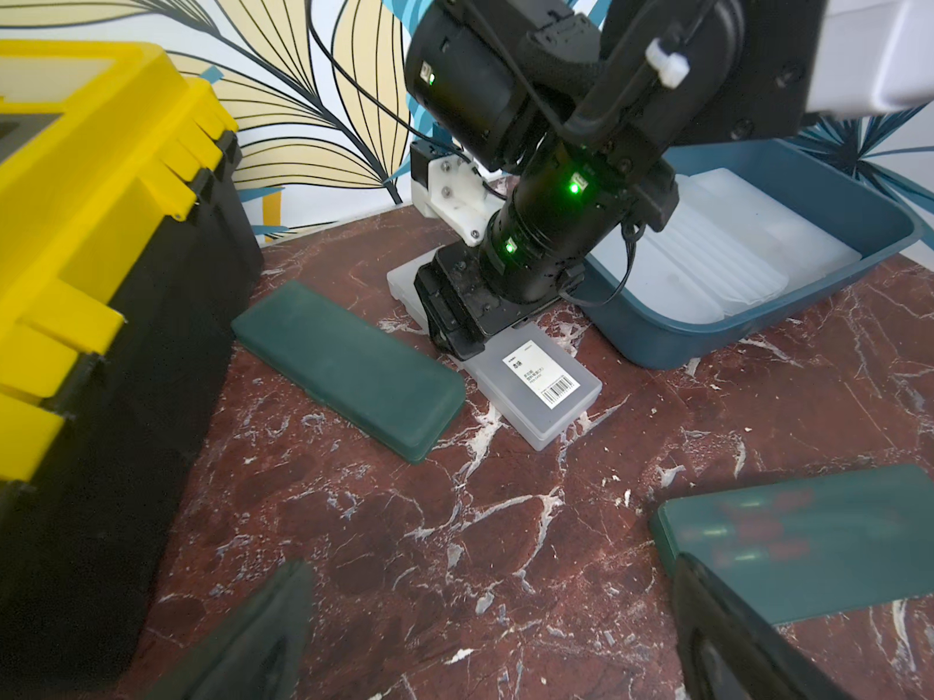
- is the green case @ (397, 395) left of the jaws
A: Yes
B: No
- A: Yes
- Along the approach axis only, how far from the fingertips to the green case @ (397, 395)?
A: 0.28 metres
B: 0.18 metres
- B: 0.18 metres
